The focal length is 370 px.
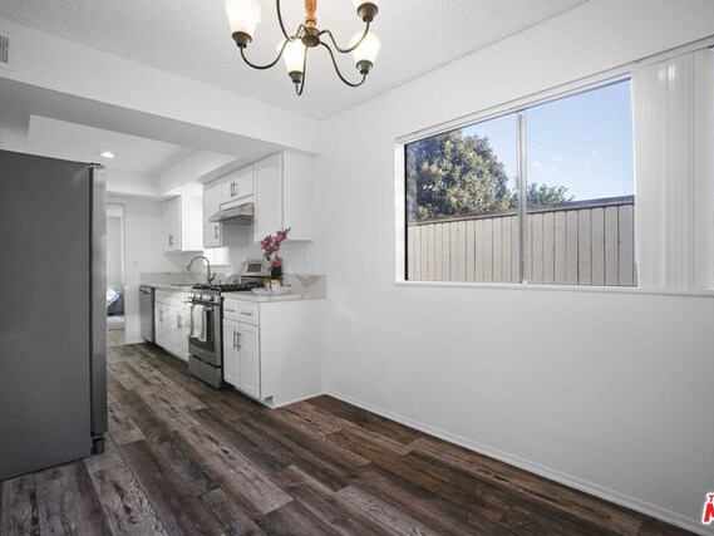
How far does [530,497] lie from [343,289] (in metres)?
2.05

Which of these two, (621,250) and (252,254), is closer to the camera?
(621,250)

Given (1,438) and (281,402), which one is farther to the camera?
(281,402)

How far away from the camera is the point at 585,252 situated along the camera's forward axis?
6.93 feet

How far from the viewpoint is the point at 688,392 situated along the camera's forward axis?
1.69 meters

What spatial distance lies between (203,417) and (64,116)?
7.92 feet

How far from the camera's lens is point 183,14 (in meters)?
2.06

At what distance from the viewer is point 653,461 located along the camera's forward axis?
1.78 m

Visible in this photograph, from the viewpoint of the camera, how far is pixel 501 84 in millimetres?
2315

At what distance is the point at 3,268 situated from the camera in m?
2.15

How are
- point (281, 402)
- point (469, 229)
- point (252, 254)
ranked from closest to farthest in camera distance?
1. point (469, 229)
2. point (281, 402)
3. point (252, 254)

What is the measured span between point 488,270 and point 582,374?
0.83 m

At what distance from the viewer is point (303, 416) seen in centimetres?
302

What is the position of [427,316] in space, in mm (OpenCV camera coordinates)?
(513, 356, 2713)

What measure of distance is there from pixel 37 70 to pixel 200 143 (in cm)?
118

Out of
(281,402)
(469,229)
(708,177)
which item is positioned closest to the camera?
(708,177)

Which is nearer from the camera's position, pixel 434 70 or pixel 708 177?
pixel 708 177

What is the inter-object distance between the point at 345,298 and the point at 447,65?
1.99m

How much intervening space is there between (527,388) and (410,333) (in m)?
0.90

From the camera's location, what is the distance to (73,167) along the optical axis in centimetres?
237

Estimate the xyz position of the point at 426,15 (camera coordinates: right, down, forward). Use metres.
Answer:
(0.39, -1.41, 2.08)

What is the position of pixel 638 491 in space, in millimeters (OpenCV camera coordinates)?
(1378, 1095, 1813)

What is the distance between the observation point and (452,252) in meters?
2.74
